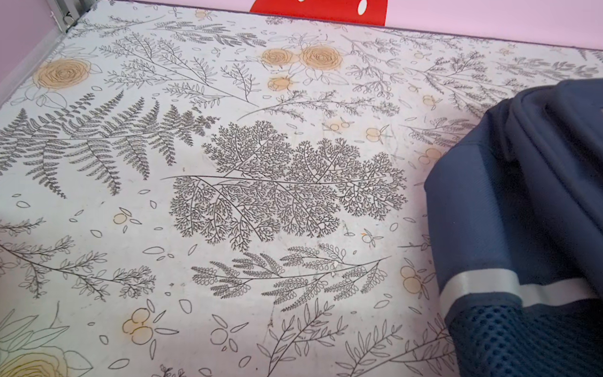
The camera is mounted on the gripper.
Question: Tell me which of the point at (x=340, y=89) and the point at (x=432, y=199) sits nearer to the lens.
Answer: point at (x=432, y=199)

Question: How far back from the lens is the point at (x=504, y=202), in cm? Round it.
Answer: 16

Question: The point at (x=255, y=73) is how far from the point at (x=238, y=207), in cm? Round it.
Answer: 14

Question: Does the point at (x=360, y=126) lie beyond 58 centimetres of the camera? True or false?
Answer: false

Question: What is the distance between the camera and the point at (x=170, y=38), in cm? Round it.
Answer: 33

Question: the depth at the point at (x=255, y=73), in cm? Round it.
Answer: 29

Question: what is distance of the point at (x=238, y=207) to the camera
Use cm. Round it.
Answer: 20

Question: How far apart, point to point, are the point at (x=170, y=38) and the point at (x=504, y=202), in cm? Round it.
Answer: 31

